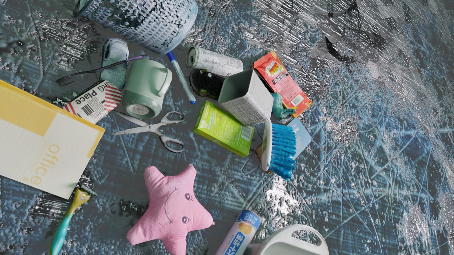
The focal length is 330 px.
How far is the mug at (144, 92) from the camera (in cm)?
68.7
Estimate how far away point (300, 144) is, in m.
0.874
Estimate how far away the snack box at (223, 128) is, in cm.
82.4
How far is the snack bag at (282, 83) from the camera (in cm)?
97.8
